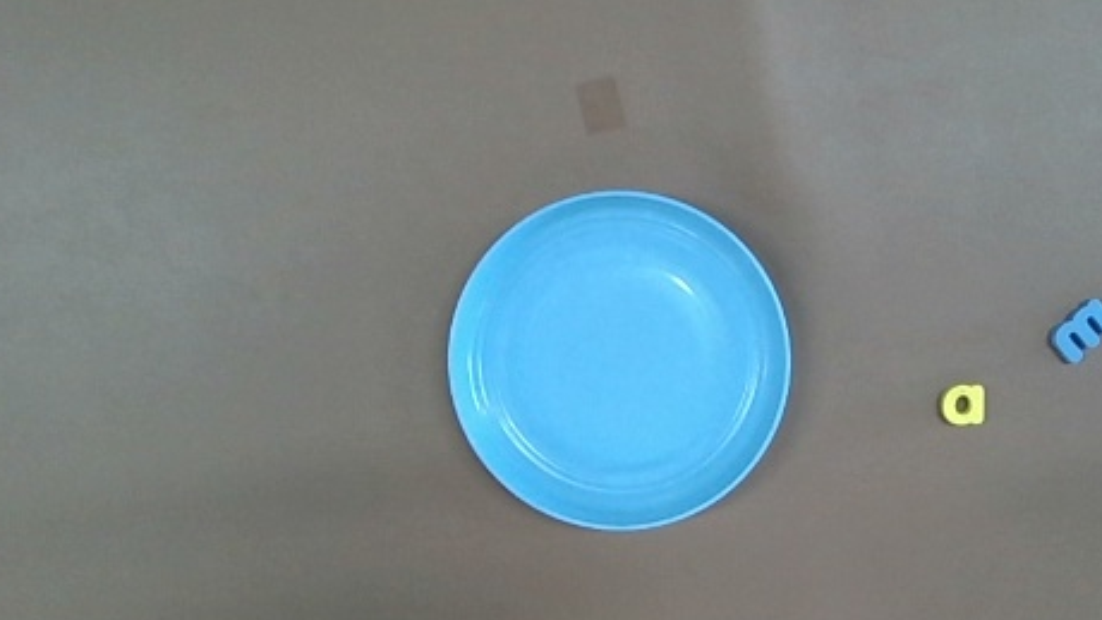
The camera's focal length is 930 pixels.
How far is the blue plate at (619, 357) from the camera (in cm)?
54.2
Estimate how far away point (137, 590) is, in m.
0.58
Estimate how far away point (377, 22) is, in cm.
53.6
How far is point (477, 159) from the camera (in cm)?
54.6
